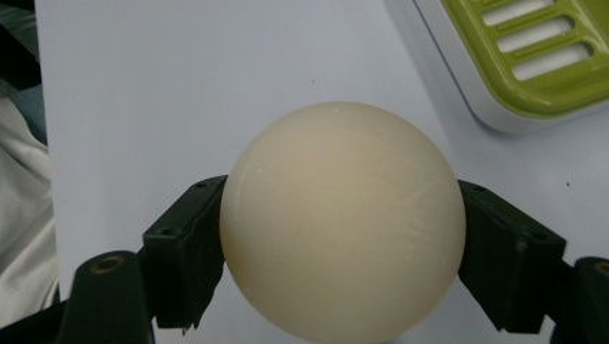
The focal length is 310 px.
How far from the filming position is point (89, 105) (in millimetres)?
189

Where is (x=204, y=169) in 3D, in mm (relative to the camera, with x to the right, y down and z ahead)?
(-54, -1, 171)

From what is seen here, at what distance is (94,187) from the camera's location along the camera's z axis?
0.176m

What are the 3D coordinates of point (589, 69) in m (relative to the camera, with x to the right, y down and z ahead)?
(0.139, -0.050, 0.152)

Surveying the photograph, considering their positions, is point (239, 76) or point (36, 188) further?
point (36, 188)

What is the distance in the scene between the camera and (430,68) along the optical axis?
0.172 m

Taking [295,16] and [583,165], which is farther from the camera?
[295,16]

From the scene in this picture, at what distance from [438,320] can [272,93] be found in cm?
14.3

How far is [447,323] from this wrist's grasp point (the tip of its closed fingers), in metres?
0.089

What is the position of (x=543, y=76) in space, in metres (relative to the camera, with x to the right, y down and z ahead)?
(0.119, -0.047, 0.154)

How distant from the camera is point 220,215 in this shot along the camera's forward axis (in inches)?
2.87

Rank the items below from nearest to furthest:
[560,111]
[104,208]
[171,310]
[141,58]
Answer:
1. [171,310]
2. [560,111]
3. [104,208]
4. [141,58]

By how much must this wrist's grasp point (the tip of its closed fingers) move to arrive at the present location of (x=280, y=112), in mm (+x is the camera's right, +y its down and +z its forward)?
(-22, -40, 63)

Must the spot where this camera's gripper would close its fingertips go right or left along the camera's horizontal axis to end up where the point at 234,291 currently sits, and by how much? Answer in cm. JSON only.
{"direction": "left", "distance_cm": 4.3}

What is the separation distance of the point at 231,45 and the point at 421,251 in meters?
0.170

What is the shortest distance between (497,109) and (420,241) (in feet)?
0.336

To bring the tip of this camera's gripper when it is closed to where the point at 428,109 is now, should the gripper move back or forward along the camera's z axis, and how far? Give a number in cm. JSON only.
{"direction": "forward", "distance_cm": 5.4}

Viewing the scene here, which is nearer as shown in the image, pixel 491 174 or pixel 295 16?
pixel 491 174

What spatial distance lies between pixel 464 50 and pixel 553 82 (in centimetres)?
5.1

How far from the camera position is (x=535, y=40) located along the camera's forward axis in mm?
161

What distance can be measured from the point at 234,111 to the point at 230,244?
0.122 meters

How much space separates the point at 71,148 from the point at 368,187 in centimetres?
19.3

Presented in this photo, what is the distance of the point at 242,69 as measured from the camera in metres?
0.184

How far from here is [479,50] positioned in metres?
0.135

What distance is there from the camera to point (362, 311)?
64 mm

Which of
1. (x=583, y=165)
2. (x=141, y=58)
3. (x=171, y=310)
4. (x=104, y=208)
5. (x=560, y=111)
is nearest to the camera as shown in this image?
(x=171, y=310)

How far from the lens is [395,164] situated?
6.6cm
